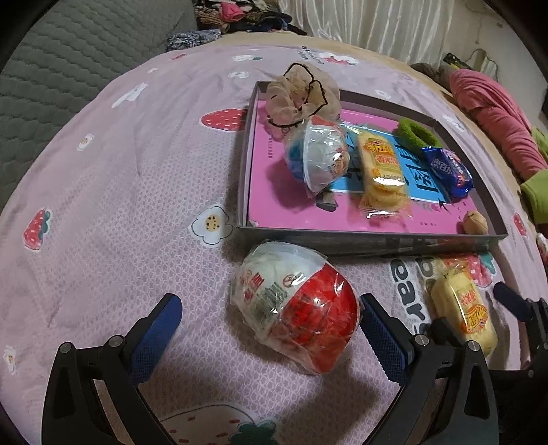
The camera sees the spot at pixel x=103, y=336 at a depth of nine centimetres.
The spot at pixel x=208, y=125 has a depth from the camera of twenty-one centimetres.
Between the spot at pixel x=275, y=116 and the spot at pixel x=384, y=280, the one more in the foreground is the spot at pixel x=384, y=280.
